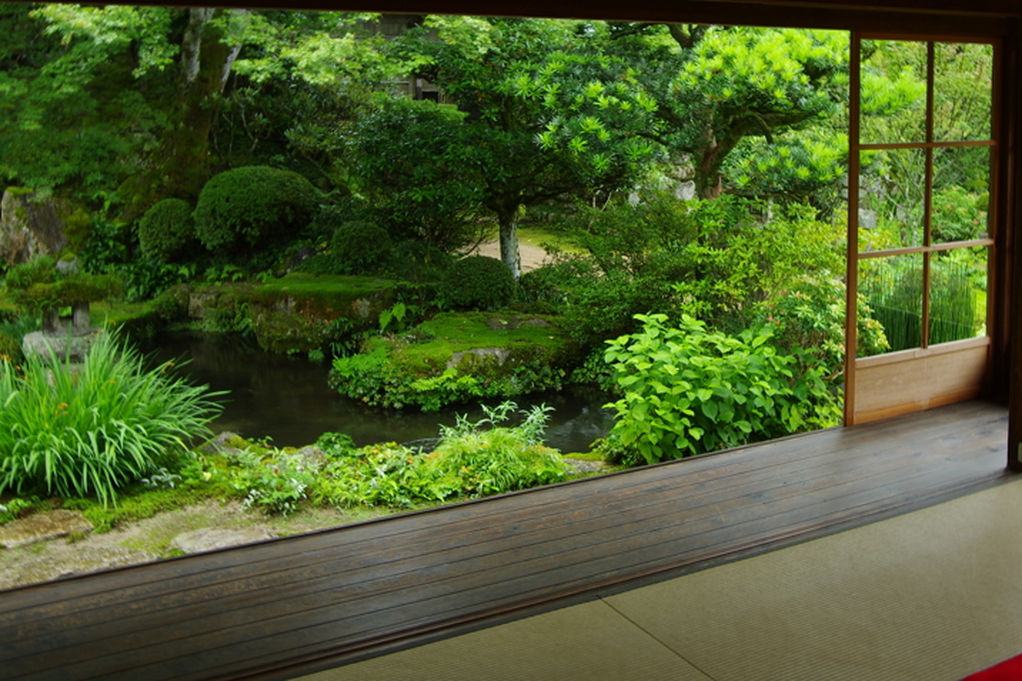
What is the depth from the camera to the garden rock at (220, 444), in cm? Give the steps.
Opposite edges: (199, 450), (241, 438)
True span parallel to the image plane ≈ 24.6 cm
Span in the image = √((241 − 199)² + (450 − 438)²) = 44 px
Focal length ≈ 1090 px
Distance from the camera = focal length × true span / span in the image = 1090 × 24.6 / 44 = 609.4 cm
